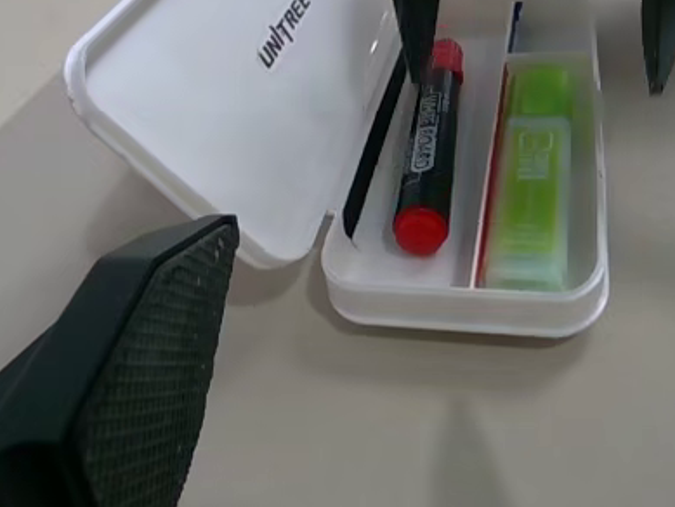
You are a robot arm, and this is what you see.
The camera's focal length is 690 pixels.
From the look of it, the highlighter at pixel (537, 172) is 8 inches from the camera.
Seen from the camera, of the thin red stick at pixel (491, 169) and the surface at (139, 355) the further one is the thin red stick at pixel (491, 169).
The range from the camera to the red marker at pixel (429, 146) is 9 inches.
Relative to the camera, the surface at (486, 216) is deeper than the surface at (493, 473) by 2 inches.
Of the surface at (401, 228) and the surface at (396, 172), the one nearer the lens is the surface at (401, 228).
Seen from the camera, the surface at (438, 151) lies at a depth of 9 inches.
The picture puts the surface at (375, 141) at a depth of 10 inches.
